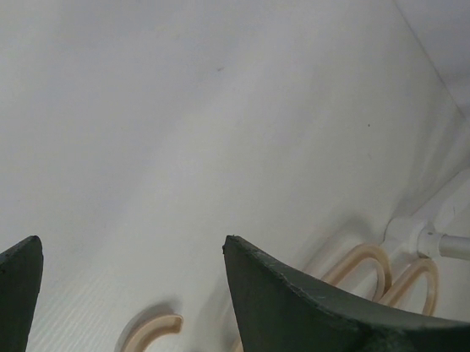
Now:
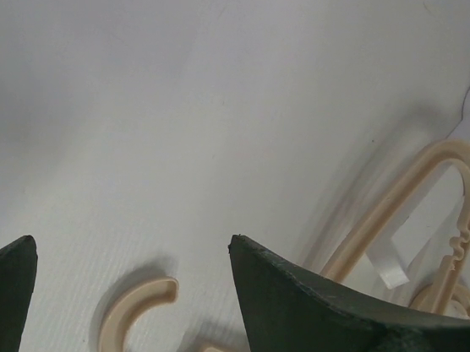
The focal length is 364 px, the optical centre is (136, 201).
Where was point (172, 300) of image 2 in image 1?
[177, 331]
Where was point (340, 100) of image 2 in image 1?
[304, 204]
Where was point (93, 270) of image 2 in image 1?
[127, 300]
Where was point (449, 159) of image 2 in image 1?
[369, 258]
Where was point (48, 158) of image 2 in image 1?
[113, 214]
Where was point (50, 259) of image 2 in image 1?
[100, 287]
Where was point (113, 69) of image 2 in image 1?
[165, 161]
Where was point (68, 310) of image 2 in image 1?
[105, 328]
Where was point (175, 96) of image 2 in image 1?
[200, 185]
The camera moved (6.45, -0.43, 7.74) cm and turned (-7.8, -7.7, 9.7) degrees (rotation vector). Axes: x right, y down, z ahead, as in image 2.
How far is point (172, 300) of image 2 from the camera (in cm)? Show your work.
In image 1: (177, 331)
Lens distortion: small
Without the rotation = (177, 331) rotated by (7.8, 7.7, -9.7) degrees = (242, 268)
Parallax in x = 242 - 172 = 70 px
Pixels from centre = 242 - 136 = 106 px
Depth = (focal length · move right - pixels from centre · move ahead) / parallax = (364 · 6.45 - 106 · 7.74) / 70 = (2347.8 - 820.44) / 70 = 1527.36 / 70 = 21.8 cm
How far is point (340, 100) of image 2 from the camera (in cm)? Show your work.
In image 1: (304, 204)
Lens distortion: small
Without the rotation = (304, 204) rotated by (7.8, 7.7, -9.7) degrees = (364, 117)
Parallax in x = 364 - 340 = 24 px
Pixels from centre = 364 - 136 = 228 px
Depth = (focal length · move right - pixels from centre · move ahead) / parallax = (364 · 6.45 - 228 · 7.74) / 24 = (2347.8 - 1764.72) / 24 = 583.08 / 24 = 24.3 cm
